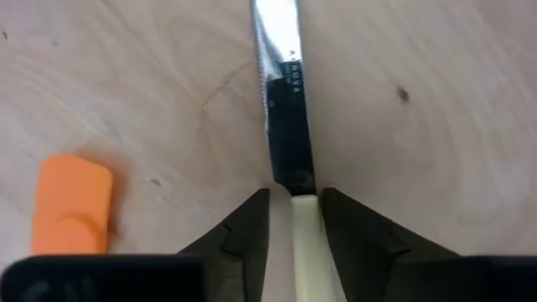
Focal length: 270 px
the knife near <285, 110> vertical offset from gripper line, gripper frame: 35mm up.
sideways offset of the knife near <285, 110> from fingertips: 5mm to the left.
the orange-headed spatula near <74, 205> L-R distance from jaws: 94mm to the left.
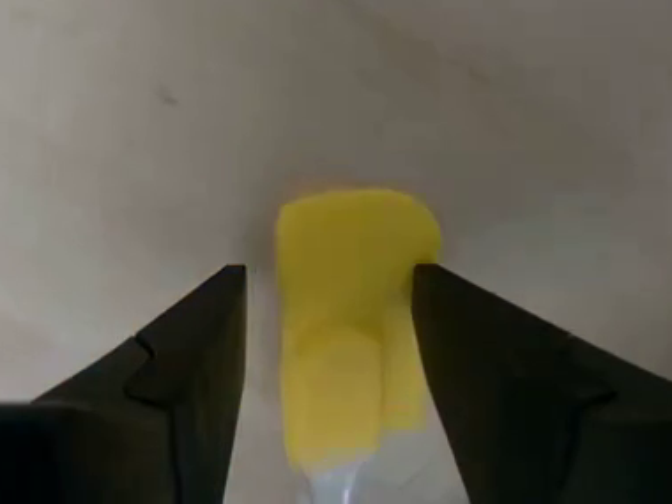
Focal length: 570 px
the yellow spatula near <351, 290> vertical offset from gripper line, gripper frame: 2mm down.
sideways offset of the yellow spatula near <351, 290> from fingertips: 5mm to the right.
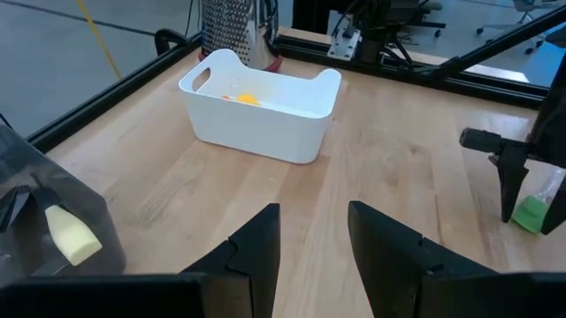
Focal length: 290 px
sideways offset of the white tub near <265, 110> from fingertips: 34mm to the left.
